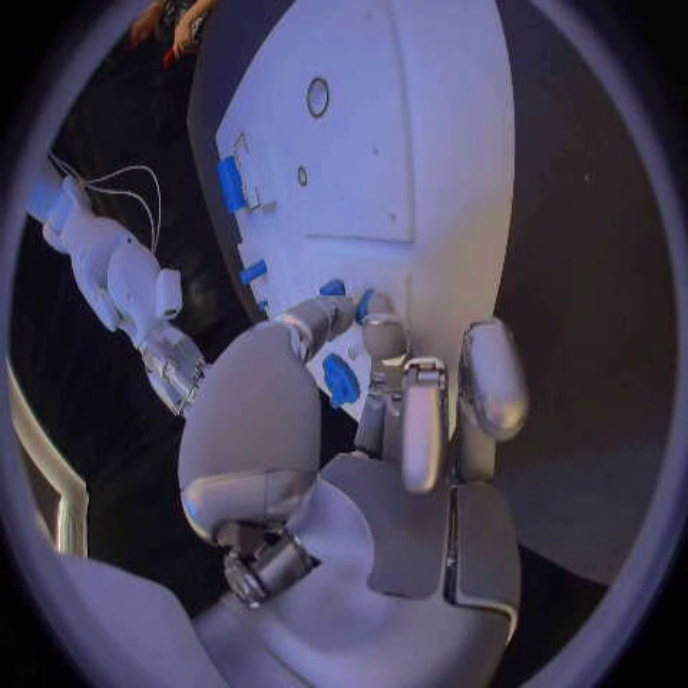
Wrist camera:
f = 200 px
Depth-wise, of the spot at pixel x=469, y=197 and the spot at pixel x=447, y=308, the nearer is the spot at pixel x=469, y=197.
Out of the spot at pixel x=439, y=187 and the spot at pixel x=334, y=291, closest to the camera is the spot at pixel x=439, y=187.
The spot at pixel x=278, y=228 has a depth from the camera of 0.193 meters.
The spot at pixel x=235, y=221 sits 0.288 meters from the camera.
